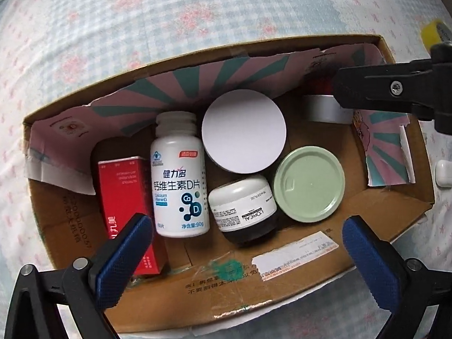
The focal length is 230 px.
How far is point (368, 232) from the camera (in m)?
0.089
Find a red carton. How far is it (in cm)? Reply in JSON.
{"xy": [124, 189], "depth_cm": 16.6}
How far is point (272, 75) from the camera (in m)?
0.176
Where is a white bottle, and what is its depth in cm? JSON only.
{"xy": [178, 163], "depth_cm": 17.1}
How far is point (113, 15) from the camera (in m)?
0.217
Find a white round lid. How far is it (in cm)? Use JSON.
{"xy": [243, 126], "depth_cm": 17.6}
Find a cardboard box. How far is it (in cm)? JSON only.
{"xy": [163, 302], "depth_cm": 13.6}
